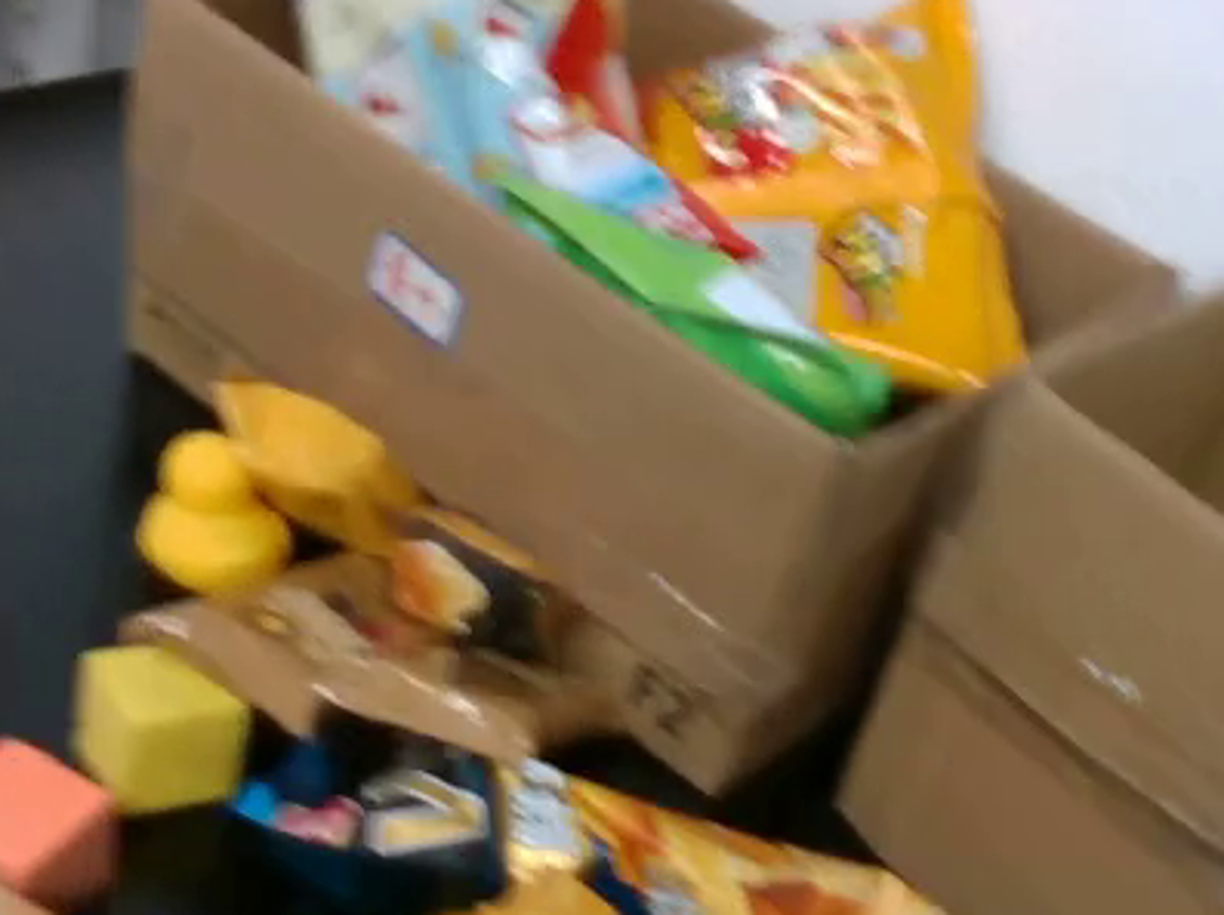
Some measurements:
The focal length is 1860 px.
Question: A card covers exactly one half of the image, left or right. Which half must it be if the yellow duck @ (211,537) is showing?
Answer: Right.

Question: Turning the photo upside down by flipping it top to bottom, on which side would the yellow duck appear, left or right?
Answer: Left.

